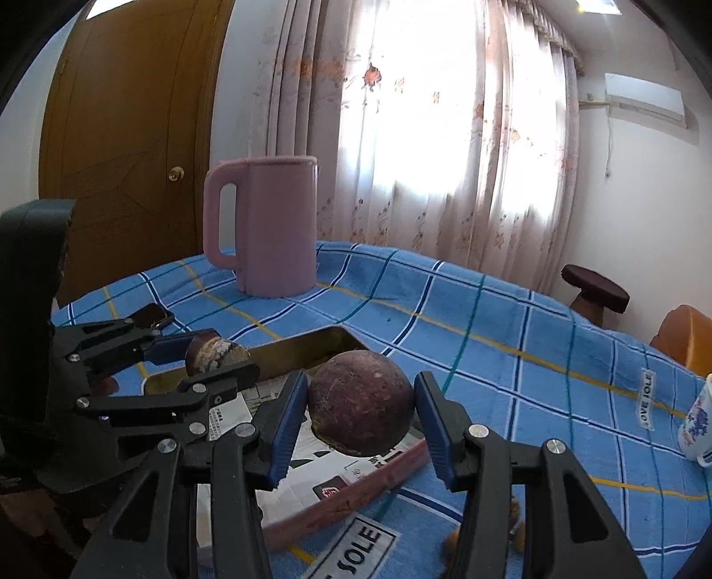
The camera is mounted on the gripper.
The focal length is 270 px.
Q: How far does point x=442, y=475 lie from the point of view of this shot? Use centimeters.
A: ~6.8 cm.
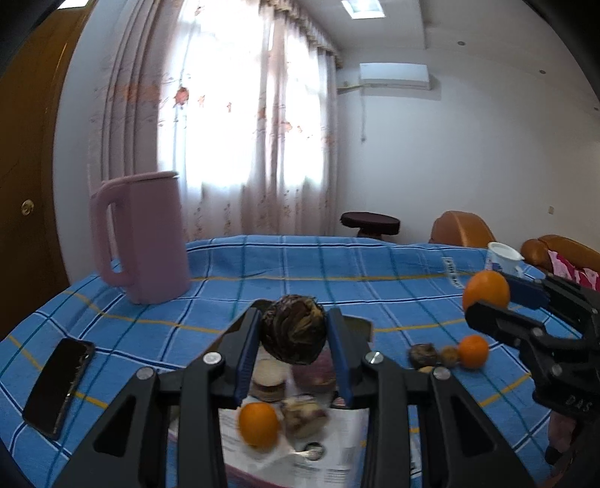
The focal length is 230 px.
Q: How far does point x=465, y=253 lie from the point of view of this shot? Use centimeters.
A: ~46.9 cm.
